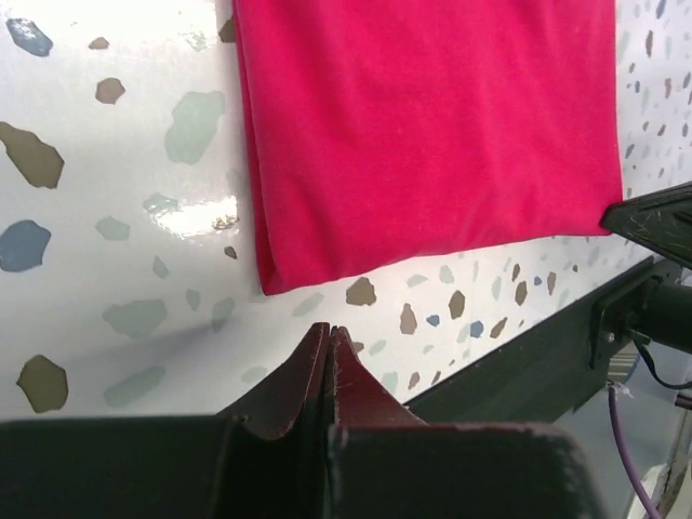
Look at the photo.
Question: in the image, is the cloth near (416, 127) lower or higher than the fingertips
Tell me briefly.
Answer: The cloth near (416, 127) is higher in the image.

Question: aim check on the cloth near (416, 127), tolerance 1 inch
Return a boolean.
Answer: False

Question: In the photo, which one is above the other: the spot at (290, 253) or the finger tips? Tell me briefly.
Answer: The spot at (290, 253) appears above the finger tips in the photo.

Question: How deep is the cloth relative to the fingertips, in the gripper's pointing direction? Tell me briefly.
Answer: Something like 3.2 inches.

